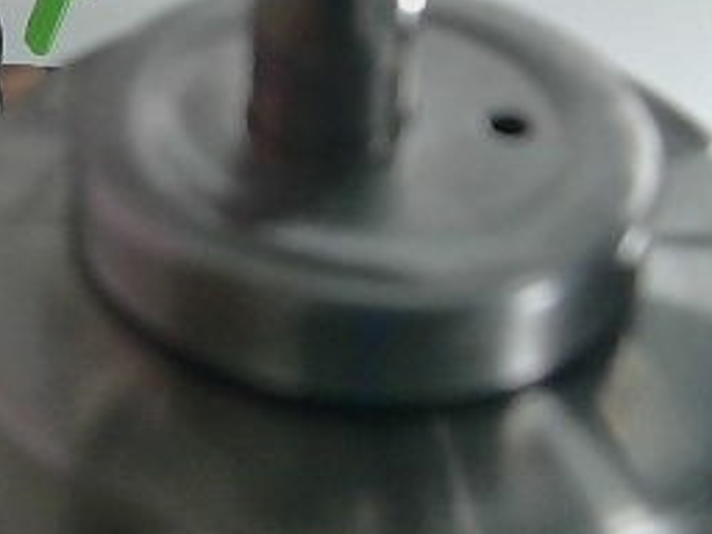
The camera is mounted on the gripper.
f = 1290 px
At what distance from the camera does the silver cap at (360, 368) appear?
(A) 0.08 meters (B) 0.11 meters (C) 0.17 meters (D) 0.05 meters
B
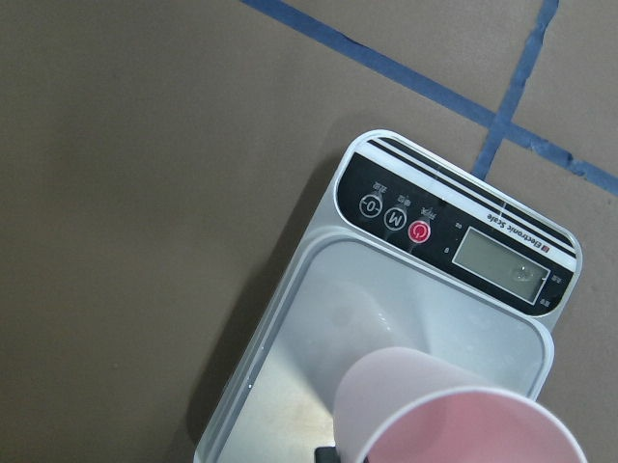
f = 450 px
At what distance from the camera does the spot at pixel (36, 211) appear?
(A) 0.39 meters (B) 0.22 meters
B
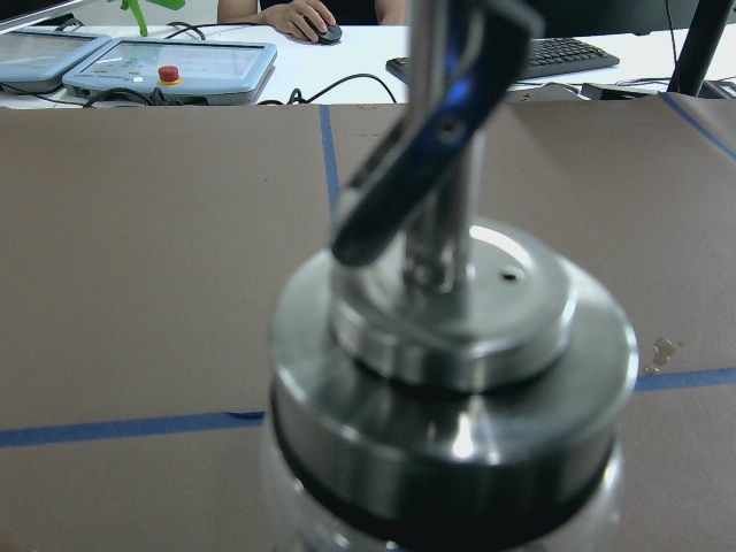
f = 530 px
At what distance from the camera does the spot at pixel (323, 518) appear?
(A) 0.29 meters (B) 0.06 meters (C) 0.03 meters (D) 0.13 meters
D
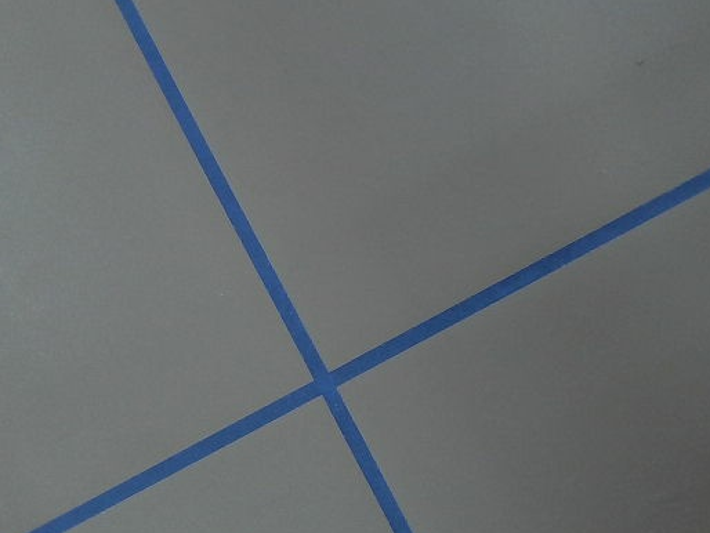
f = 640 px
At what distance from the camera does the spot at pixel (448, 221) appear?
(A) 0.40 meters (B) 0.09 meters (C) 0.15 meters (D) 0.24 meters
A
